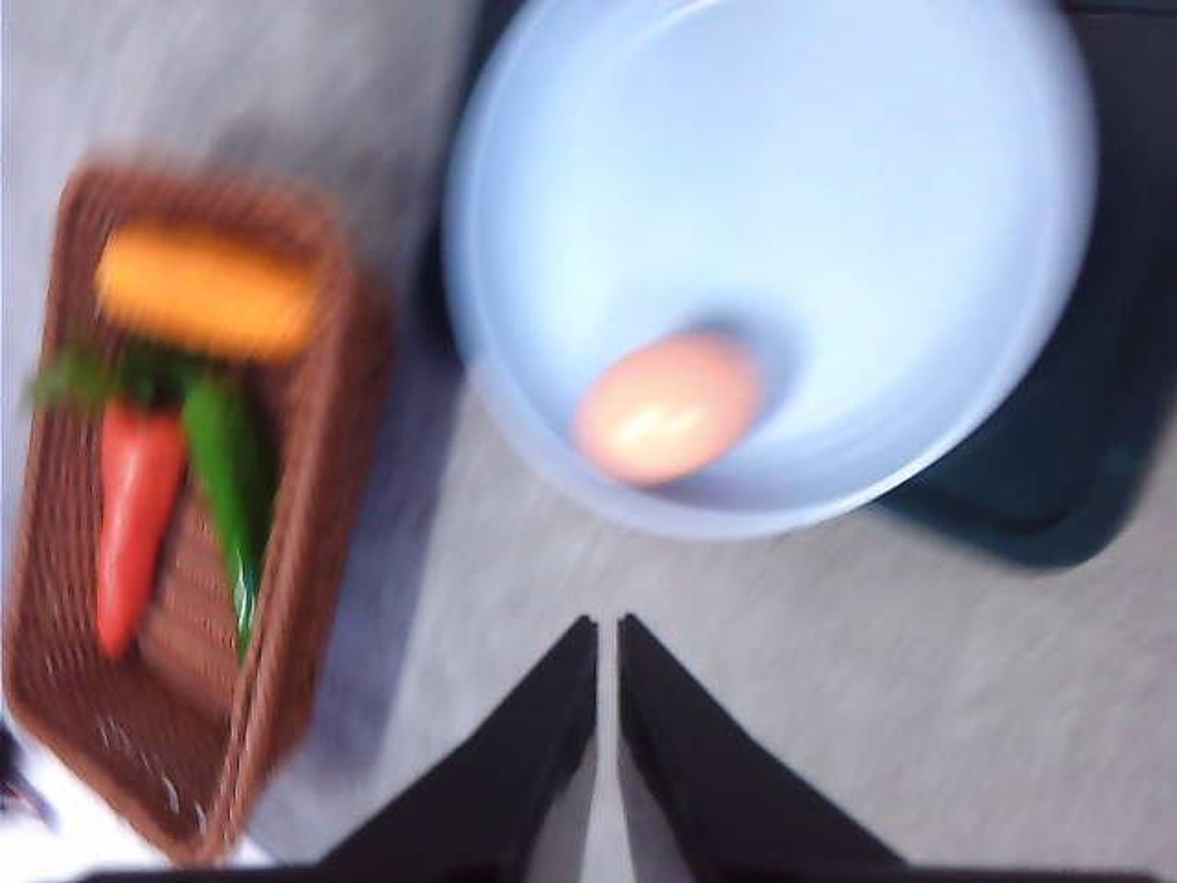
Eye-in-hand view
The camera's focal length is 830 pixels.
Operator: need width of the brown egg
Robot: roughly 4.1 cm
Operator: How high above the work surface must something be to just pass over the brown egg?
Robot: It reaches 4.8 cm.
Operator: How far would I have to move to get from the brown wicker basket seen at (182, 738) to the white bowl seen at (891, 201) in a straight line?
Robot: 40.3 cm or so.
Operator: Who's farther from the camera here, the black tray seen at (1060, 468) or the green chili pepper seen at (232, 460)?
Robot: The green chili pepper lies farther out.
